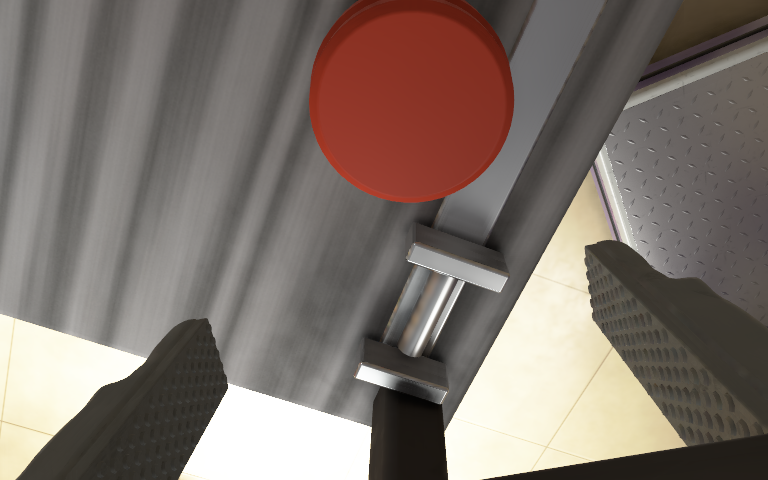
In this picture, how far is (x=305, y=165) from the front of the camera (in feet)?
1.471

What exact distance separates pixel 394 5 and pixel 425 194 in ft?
0.320

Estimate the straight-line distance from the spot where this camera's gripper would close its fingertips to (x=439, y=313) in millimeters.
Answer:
296

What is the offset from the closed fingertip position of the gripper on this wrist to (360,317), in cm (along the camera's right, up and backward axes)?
(-2.3, -3.9, -32.0)

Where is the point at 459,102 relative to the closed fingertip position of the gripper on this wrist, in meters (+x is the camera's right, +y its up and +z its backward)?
(0.034, 0.093, -0.131)

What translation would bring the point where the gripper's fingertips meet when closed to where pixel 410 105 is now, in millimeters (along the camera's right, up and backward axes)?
(9, 92, -132)

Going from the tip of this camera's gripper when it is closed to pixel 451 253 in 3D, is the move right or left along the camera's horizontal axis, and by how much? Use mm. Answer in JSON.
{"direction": "right", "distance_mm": 43}

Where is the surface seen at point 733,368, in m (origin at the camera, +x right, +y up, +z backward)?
(0.057, -0.021, -0.102)

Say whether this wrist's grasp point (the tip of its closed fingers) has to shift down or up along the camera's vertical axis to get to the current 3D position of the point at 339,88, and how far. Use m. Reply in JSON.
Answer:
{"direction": "up", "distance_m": 0.100}

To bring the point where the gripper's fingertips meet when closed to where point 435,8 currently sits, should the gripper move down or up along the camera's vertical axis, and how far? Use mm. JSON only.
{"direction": "up", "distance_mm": 134}

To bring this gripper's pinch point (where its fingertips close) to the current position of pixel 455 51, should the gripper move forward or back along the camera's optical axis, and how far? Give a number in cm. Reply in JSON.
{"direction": "forward", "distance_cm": 12.0}

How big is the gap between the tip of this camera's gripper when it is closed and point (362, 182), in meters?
0.162

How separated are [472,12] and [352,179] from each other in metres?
0.107

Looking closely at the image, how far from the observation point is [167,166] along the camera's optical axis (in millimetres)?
452

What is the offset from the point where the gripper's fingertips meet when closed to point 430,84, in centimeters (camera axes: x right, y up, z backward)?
(1.9, 10.1, -12.7)

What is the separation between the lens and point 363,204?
0.460 meters

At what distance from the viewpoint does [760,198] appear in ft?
3.616

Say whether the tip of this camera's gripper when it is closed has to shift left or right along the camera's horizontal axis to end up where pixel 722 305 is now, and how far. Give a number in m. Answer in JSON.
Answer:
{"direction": "right", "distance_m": 0.062}

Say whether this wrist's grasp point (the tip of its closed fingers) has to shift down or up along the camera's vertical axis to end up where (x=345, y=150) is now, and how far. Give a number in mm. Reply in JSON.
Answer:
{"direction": "up", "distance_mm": 70}

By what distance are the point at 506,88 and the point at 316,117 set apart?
97mm
